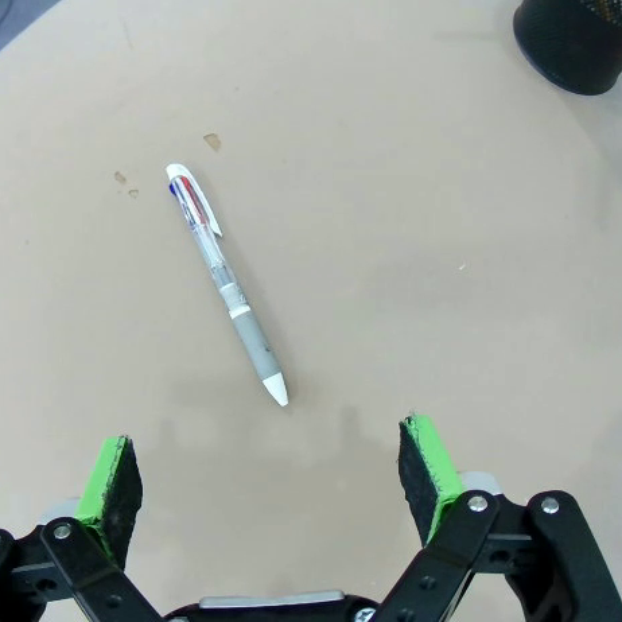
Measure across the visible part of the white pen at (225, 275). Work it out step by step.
Actual size: about 14.2 cm
Opposite edges: (174, 165), (286, 404)
Apparent size = sqrt((286 - 174)^2 + (404 - 165)^2) = 264 px
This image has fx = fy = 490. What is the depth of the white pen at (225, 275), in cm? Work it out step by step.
Depth = focal length * actual size / apparent size = 490 * 14.2 / 264 = 26.4 cm
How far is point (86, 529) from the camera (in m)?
0.098
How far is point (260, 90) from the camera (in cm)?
26.4
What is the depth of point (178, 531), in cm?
24.7
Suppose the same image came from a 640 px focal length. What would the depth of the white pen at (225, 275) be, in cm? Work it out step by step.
Depth = focal length * actual size / apparent size = 640 * 14.2 / 264 = 34.4 cm
